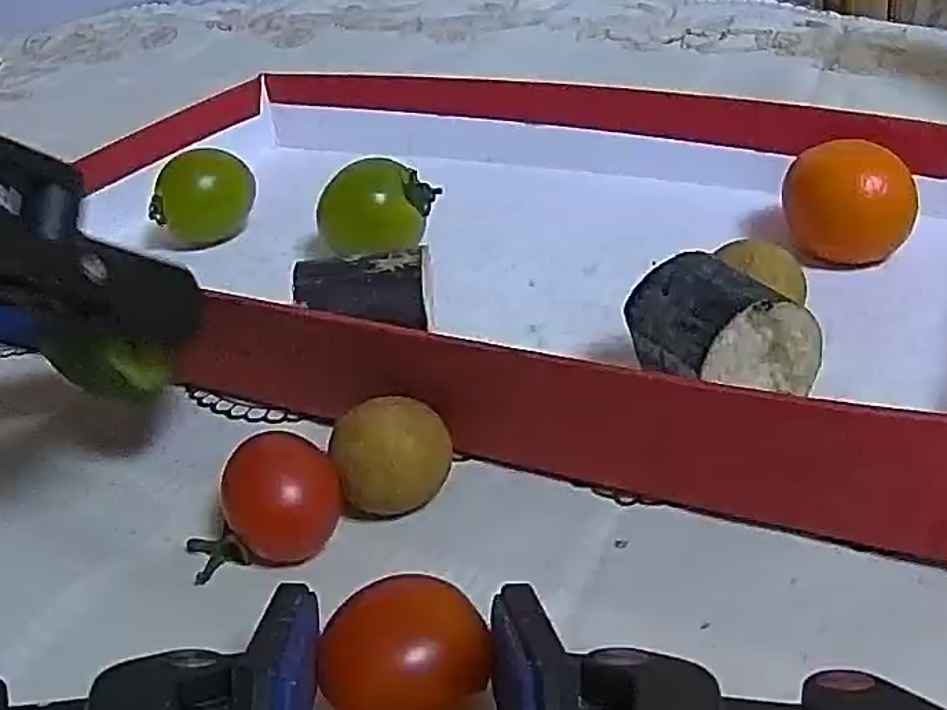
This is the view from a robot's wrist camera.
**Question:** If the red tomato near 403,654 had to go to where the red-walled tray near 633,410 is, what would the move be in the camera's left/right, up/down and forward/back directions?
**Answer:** right 4.6 cm, up 2.7 cm, forward 7.8 cm

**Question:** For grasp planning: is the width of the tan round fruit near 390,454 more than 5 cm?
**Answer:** no

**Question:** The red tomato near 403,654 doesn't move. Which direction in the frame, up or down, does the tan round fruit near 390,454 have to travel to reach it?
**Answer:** down

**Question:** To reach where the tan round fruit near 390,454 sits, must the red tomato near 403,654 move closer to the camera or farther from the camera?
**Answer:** farther

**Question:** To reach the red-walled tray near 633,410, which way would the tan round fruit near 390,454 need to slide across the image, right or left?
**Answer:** right

